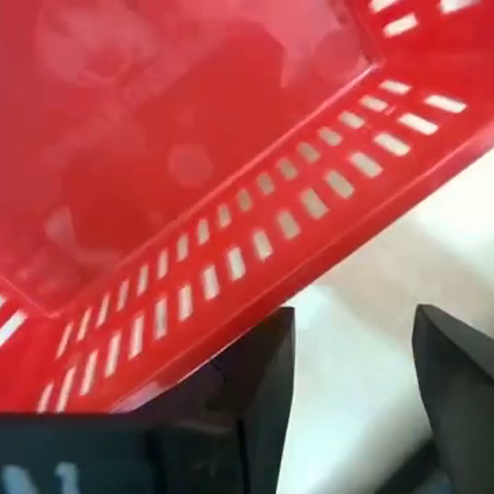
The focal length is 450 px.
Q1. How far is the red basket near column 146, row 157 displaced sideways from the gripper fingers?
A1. 5.8 cm to the left

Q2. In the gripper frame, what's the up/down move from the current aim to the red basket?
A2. 3.6 cm up

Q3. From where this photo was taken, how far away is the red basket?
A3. About 12.4 cm

